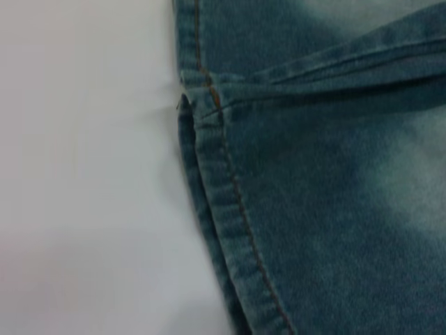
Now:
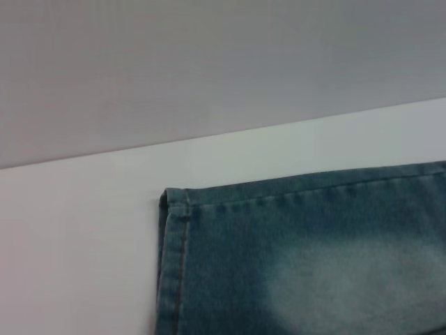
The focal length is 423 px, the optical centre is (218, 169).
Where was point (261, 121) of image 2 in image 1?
out of view
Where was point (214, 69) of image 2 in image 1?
out of view
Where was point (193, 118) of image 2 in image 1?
out of view
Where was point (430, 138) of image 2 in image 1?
out of view
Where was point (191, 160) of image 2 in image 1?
out of view
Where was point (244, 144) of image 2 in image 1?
out of view
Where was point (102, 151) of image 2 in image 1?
out of view
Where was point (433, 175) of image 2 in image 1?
out of view
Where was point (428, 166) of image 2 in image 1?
out of view
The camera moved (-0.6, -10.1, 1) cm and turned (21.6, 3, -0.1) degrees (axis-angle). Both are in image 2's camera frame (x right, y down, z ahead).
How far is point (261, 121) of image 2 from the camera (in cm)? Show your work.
Same point in image 1: out of view, so can't triangulate
Estimated depth ~ 43.8 cm
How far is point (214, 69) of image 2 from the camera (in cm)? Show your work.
Same point in image 1: out of view, so can't triangulate
Estimated depth ~ 36.4 cm
